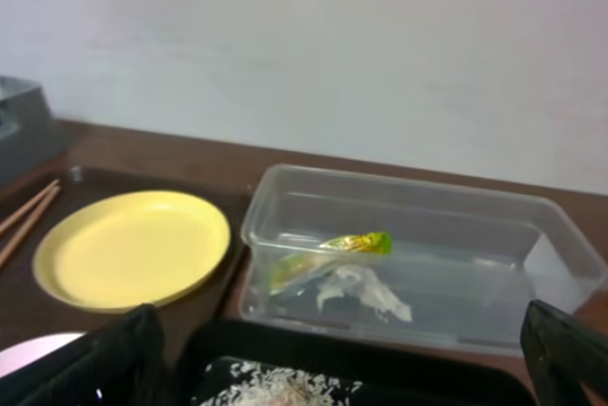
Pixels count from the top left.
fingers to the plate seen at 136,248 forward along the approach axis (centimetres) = 26.9
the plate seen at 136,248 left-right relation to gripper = left
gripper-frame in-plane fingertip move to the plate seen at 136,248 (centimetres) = left 21.9; down 14.2
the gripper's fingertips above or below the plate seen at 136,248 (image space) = below
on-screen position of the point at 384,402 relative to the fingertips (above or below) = below
